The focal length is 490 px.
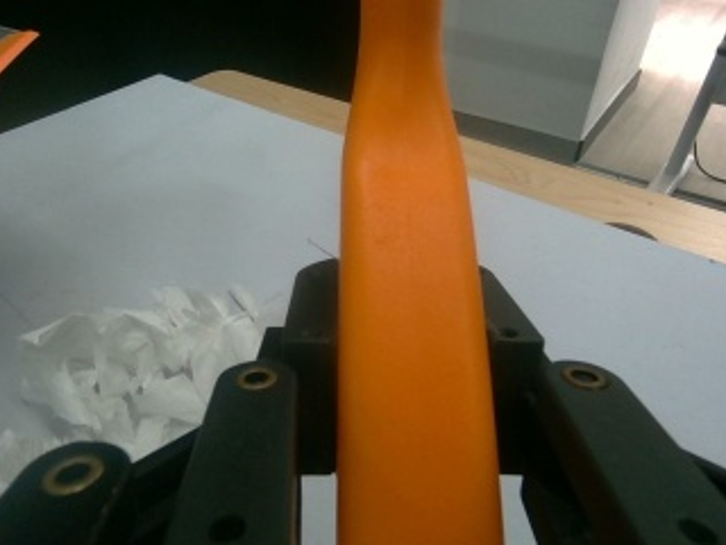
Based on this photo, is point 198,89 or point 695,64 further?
point 695,64

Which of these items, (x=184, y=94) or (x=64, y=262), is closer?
(x=64, y=262)

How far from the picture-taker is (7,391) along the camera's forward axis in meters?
0.25

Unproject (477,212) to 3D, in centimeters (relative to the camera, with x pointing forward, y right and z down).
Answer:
(36.8, 8.4, -4.4)

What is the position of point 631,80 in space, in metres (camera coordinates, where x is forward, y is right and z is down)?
(1.973, 1.061, -0.758)

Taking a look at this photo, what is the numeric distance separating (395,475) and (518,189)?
0.39 metres

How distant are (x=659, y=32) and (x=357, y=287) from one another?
3148 mm

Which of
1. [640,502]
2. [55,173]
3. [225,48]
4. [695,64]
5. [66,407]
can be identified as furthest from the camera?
[695,64]

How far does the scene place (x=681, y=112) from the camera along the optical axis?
190.4 cm

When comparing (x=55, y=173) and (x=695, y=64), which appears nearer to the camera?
(x=55, y=173)

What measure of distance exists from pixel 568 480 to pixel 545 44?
5.610 ft

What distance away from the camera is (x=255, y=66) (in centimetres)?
80.6

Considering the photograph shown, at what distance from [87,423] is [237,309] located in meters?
0.11

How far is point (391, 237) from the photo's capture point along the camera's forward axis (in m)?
0.08

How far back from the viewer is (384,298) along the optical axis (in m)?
0.08

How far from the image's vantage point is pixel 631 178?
1557 millimetres

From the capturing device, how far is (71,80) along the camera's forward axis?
0.57m

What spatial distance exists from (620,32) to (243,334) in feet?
5.67

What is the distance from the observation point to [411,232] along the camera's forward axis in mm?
84

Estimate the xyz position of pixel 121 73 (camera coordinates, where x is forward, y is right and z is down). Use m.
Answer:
(0.615, -0.309, -0.253)

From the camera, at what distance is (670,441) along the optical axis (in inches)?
2.36

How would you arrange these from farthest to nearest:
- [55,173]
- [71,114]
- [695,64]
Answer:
[695,64], [71,114], [55,173]

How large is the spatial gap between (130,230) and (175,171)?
0.09 m
